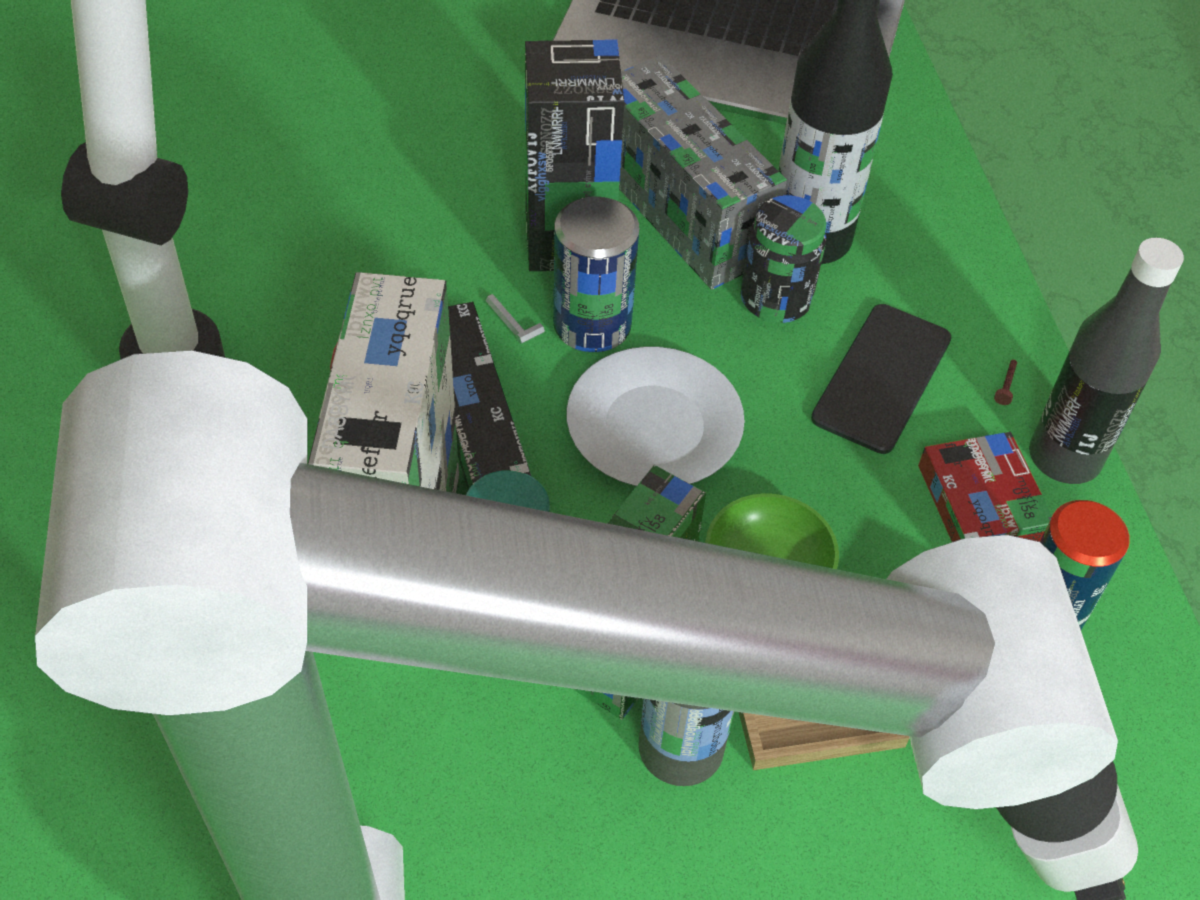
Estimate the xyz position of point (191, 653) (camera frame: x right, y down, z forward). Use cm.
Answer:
(-13.6, 6.8, 51.5)

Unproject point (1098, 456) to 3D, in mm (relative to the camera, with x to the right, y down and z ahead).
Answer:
(386, 5, 1193)

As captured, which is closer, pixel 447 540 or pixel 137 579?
pixel 137 579

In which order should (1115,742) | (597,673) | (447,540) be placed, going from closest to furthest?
(447,540) → (597,673) → (1115,742)

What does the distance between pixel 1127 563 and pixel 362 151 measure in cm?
75.6

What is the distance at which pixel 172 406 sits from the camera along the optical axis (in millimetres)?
521

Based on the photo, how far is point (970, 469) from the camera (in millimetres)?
1191

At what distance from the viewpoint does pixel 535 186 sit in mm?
1251

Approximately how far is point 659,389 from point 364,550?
2.406 feet

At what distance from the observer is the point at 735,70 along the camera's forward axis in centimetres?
148.2

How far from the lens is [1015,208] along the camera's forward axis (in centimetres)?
259.3

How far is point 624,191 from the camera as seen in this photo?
1389mm

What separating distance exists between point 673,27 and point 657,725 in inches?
30.92

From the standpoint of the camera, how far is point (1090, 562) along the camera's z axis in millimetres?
1020

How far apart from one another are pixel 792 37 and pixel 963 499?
564 mm

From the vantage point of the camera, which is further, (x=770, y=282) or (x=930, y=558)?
(x=770, y=282)

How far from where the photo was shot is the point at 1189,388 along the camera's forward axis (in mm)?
2374

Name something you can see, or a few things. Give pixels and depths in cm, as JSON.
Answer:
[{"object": "plate", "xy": [655, 415], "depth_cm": 124.0}, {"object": "jar", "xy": [783, 259], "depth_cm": 124.3}]
